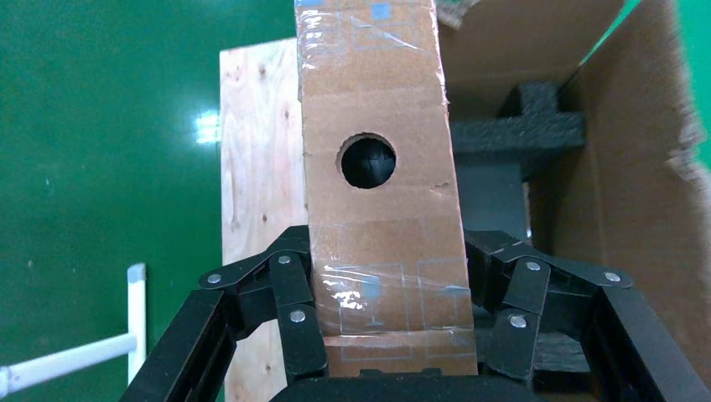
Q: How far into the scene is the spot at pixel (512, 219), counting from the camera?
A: Approximately 0.473 metres.
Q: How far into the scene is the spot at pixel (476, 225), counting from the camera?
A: Approximately 0.481 metres.
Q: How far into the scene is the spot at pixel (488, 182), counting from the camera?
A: Approximately 0.479 metres.
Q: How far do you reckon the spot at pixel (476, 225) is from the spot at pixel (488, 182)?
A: 0.059 metres or so.
